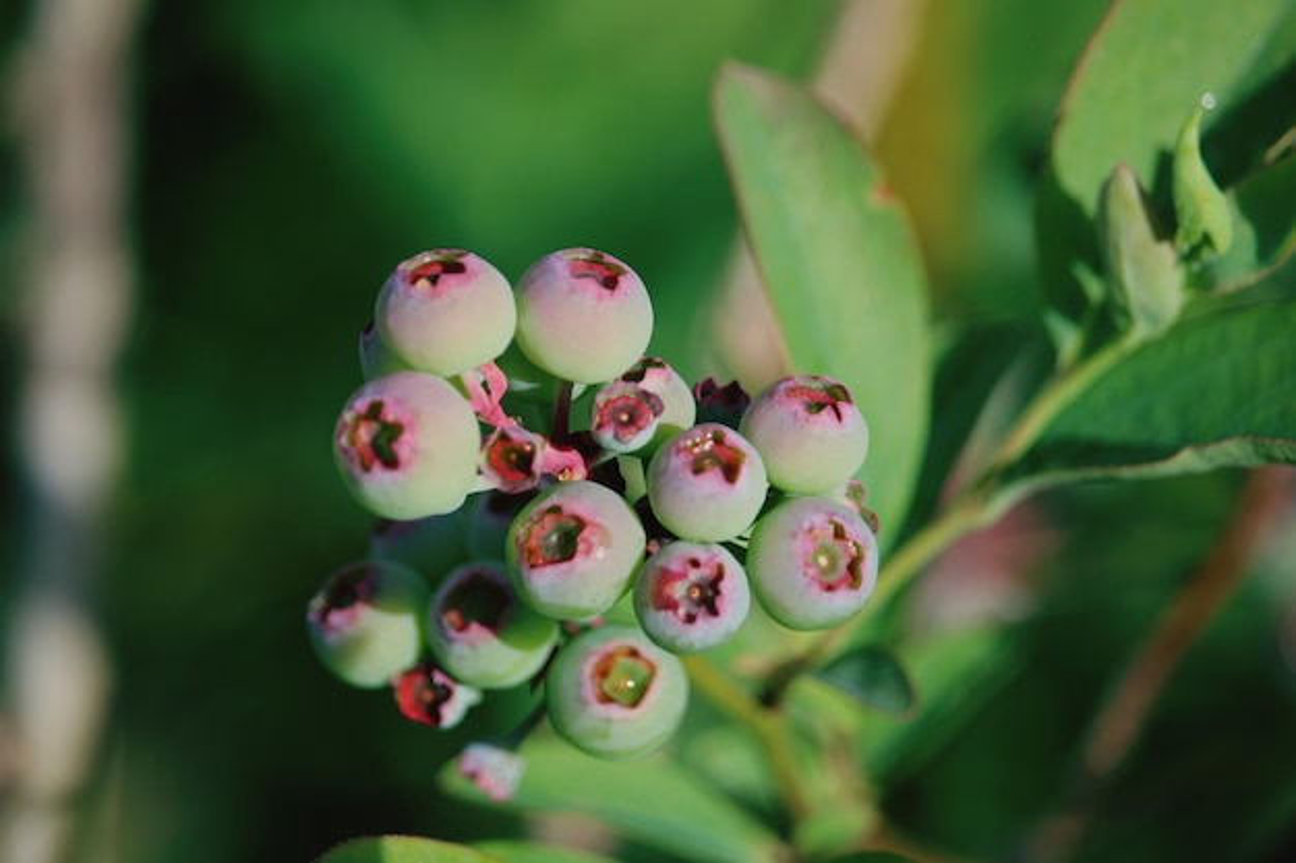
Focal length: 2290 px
**What would you say the width of the berry cluster is, in centimetres? Tell me briefly.**
Probably around 3.4cm.

**Tell me how wide the green leaf near <833, 263> is. In centimetres, please. Tell me briefly.**
Probably around 1.2cm.

**Checking: how far is the berry cluster from my camera right now, in centimetres? Tell me briefly.**
Approximately 13.9cm.

**camera to the unripe blueberry near <406, 445> distance pls
In centimetres, please. Tell me briefly.**
13.8cm or so.

**Need depth of the green leaf near <833, 263> from the camera. In centimetres, please. Answer in a sentence.**
The depth is 17.1cm.

**What is the true 3D distance from the green leaf near <833, 263> to the berry cluster near <574, 506>, in centimetres? Tell me briefly.**
Looks like 4.1cm.

